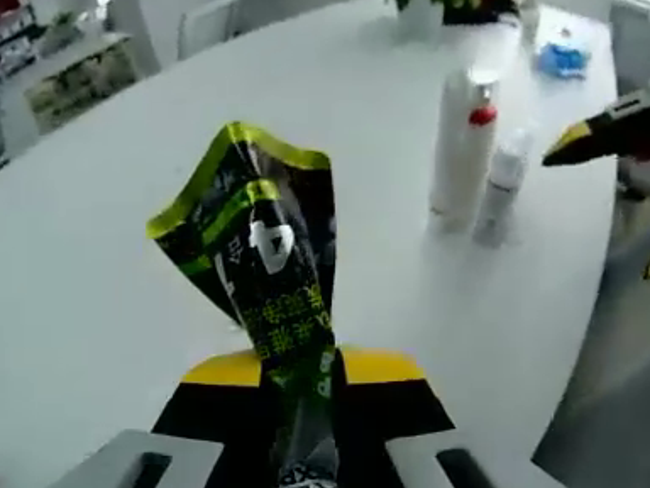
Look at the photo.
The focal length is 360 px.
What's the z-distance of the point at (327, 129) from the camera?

0.564 meters

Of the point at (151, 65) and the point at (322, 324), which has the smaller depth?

the point at (322, 324)

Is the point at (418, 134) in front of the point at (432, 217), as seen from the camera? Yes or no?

no

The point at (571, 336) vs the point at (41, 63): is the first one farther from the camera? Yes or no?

no

